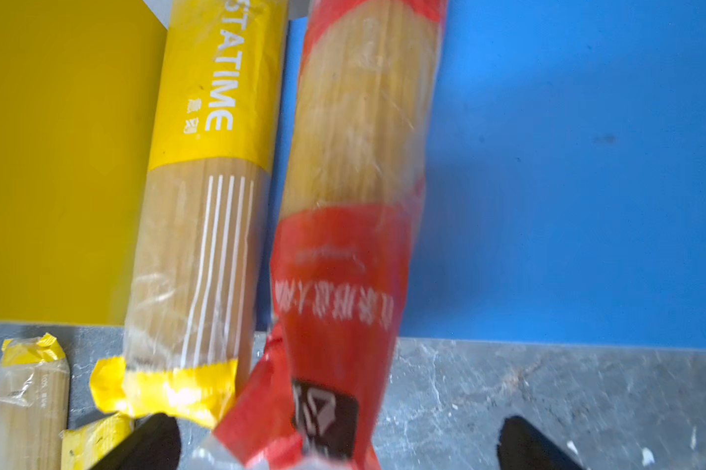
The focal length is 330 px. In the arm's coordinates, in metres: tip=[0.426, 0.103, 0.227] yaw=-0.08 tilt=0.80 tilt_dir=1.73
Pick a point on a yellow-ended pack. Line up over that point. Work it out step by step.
Yellow-ended pack: at (182, 366)
Where the gripper would land: (349, 415)
Gap right in the image ≈ -0.079 m
Gap up in the image ≈ 0.015 m
Image right, in the arm's axes = (cos(yaw), sin(yaw)) = (cos(-0.08), sin(-0.08)) = (0.997, -0.080)
Image up, in the arm's axes = (-sin(yaw), cos(yaw)) = (0.080, 0.997)
Move = gap right × image right + gap up × image up = -0.079 × (0.997, -0.080) + 0.015 × (0.080, 0.997) = (-0.078, 0.021) m
Target = tip + move = (0.426, 0.103) + (-0.078, 0.021) = (0.348, 0.124) m
Length of the move = √((-0.078)² + 0.021²) = 0.081 m
Lined up before moving (within 0.02 m)? 0.081 ≥ 0.02, so no
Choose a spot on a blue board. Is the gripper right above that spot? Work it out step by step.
Blue board: at (631, 170)
Where the gripper would land: (349, 415)
Gap right in the image ≈ 0.129 m
Gap up in the image ≈ 0.097 m
Image right, in the arm's axes = (cos(yaw), sin(yaw)) = (cos(-0.08), sin(-0.08)) = (0.997, -0.080)
Image up, in the arm's axes = (-sin(yaw), cos(yaw)) = (0.080, 0.997)
Move = gap right × image right + gap up × image up = 0.129 × (0.997, -0.080) + 0.097 × (0.080, 0.997) = (0.136, 0.086) m
Target = tip + move = (0.426, 0.103) + (0.136, 0.086) = (0.562, 0.189) m
Length of the move = √(0.136² + 0.086²) = 0.161 m
Lined up (within 0.02 m)? 0.161 ≥ 0.02, so no
